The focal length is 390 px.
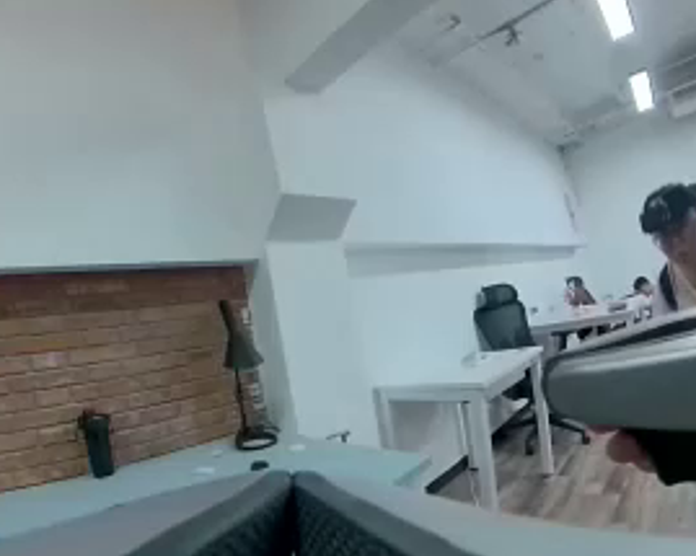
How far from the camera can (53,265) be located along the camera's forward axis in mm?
938

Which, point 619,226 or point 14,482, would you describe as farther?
point 619,226

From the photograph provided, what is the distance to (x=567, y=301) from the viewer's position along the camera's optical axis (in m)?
3.724

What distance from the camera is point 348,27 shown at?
126.7cm

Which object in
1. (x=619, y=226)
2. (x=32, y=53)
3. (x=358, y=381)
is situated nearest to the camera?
(x=32, y=53)

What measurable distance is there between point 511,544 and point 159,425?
136.5 cm

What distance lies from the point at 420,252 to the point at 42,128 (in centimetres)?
209.8

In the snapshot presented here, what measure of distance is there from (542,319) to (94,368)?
3.305 metres

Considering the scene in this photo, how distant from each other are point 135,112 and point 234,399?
1.121 meters

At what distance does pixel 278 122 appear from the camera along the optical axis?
55.13 inches

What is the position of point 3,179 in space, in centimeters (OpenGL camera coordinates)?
(-98.6, 28.9, -86.2)

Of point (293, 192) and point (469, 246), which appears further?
point (469, 246)

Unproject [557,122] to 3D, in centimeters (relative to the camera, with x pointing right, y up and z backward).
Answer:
(268.7, 193.7, -457.0)

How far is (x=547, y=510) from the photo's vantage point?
66.50 inches

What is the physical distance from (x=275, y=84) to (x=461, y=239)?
1667 millimetres

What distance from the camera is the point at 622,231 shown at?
4.670 meters

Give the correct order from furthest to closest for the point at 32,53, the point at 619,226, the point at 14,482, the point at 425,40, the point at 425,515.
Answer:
the point at 619,226, the point at 425,40, the point at 32,53, the point at 14,482, the point at 425,515

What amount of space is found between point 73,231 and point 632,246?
5.737m

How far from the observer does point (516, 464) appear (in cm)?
229.9

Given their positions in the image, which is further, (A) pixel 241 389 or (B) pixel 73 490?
(A) pixel 241 389

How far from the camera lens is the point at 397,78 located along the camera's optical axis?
2594 mm

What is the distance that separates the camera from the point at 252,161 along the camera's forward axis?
1432 millimetres

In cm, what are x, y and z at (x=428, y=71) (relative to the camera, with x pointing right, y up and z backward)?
(68.0, 167.2, -297.1)
